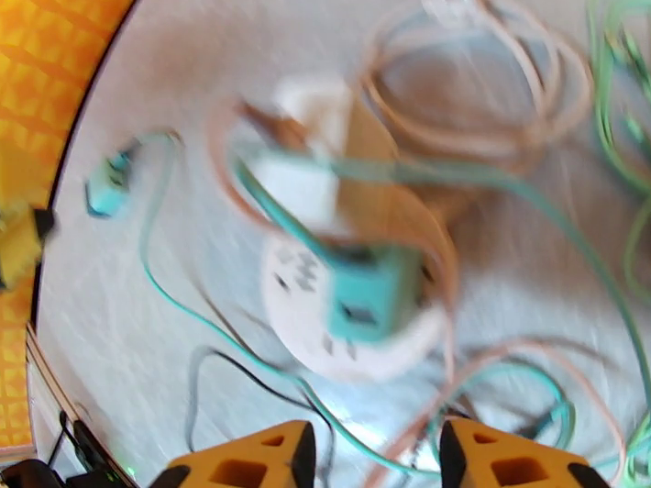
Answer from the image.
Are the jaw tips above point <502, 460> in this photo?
yes
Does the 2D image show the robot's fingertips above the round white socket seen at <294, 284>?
no
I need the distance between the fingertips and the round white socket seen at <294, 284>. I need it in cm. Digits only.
11.4
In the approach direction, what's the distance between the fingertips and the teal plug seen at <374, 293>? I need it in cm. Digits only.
4.9
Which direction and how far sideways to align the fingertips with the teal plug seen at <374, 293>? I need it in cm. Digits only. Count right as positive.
-0.3
